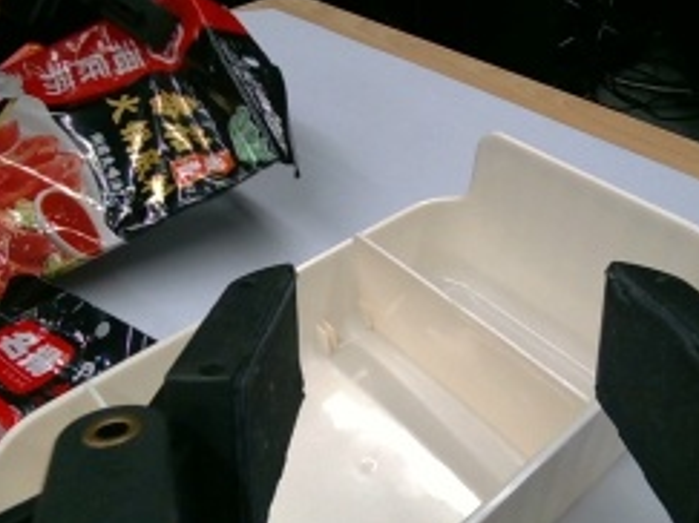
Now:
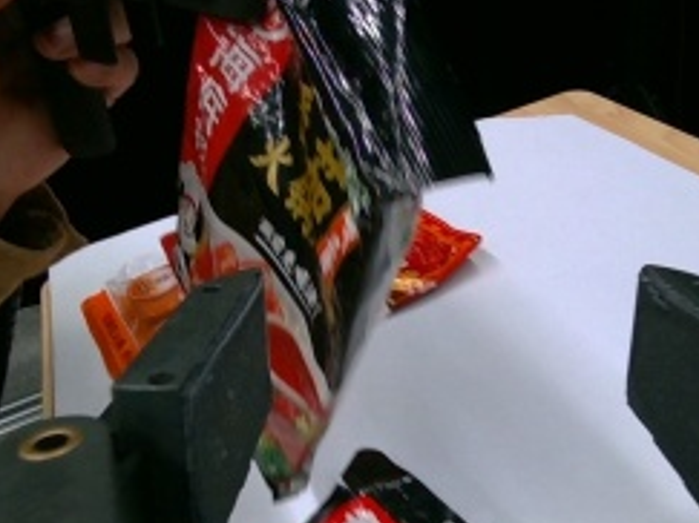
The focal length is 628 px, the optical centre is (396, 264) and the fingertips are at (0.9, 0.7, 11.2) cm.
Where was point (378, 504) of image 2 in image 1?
[37, 324]
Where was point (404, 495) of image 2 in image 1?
[60, 310]
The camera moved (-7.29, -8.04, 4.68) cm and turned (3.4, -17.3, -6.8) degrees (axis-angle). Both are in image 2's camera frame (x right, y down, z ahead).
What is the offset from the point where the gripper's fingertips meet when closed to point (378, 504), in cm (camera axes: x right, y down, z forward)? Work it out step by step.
Match in image 1: (37, 324)
Lens distortion: small
Corrected for the turn = (37, 324) rotated by (-3.4, 17.3, 6.8) degrees = (250, 325)
Shift in y = 325 - 504 = -179 px
Pixels from centre = 325 - 264 = 61 px
Depth = (focal length · move down - pixels from centre · move ahead) / shift = (628 · (-8.04) - 61 · 4.68) / (-179) = (-5049.12 - 285.48) / (-179) = -5334.6 / (-179) = 29.8 cm
Right of the camera = (x - centre x) · depth / focal length = (378 - 396) · 29.8 / 628 = -0.9 cm
Down from the camera = (y - centre y) · depth / focal length = (504 - 264) · 29.8 / 628 = 11.4 cm
Offset = (right, down, depth) - fingertips = (-0.9, 11.4, 29.8) - (0.9, 0.7, 11.2) = (-1.8, 10.7, 18.6) cm
Between the fingers? no
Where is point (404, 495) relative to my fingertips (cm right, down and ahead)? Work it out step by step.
Match in image 1: (60, 310)
Lens distortion: small
Corrected for the turn = (60, 310) rotated by (-3.4, 17.3, 6.8) degrees = (270, 315)
Shift in y = 315 - 495 = -180 px
Pixels from centre = 315 - 264 = 51 px
Depth = (focal length · move down - pixels from centre · move ahead) / shift = (628 · (-8.04) - 51 · 4.68) / (-180) = (-5049.12 - 238.68) / (-180) = -5287.8 / (-180) = 29.4 cm
Right of the camera = (x - centre x) · depth / focal length = (404 - 396) · 29.4 / 628 = 0.4 cm
Down from the camera = (y - centre y) · depth / focal length = (495 - 264) · 29.4 / 628 = 10.8 cm
Offset = (right, down, depth) - fingertips = (0.4, 10.8, 29.4) - (0.9, 0.7, 11.2) = (-0.5, 10.1, 18.2) cm
Between the fingers? no
